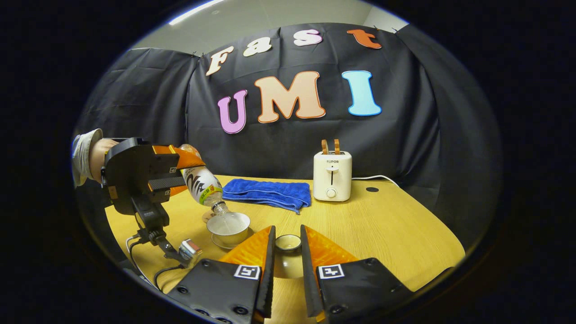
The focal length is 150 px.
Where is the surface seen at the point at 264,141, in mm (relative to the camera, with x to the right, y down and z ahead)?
(-146, -172, 854)

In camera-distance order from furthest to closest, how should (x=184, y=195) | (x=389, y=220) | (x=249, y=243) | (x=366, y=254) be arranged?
(x=184, y=195), (x=389, y=220), (x=366, y=254), (x=249, y=243)

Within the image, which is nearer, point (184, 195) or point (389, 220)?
point (389, 220)

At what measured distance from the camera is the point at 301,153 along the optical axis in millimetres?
794

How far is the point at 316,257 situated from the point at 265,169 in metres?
0.831

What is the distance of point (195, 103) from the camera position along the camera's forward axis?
1007 mm

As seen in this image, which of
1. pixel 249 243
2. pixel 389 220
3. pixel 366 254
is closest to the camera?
pixel 249 243

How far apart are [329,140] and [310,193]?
0.348 m

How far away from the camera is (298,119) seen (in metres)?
0.755

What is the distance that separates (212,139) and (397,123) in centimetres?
122.9

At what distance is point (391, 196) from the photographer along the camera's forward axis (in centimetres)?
41.6

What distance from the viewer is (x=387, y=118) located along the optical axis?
52.4 centimetres

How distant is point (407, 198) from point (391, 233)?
241 millimetres

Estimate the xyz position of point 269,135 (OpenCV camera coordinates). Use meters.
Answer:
(-0.116, -0.206, 0.836)

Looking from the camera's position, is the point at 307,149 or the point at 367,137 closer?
the point at 367,137

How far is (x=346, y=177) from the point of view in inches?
16.66

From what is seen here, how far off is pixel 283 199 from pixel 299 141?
426 mm

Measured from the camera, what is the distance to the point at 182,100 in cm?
99.7

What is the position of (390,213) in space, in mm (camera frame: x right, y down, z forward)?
(291, 155, 313)

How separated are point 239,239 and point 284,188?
0.334 metres

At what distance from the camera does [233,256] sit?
79 mm

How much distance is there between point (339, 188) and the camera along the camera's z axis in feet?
1.416
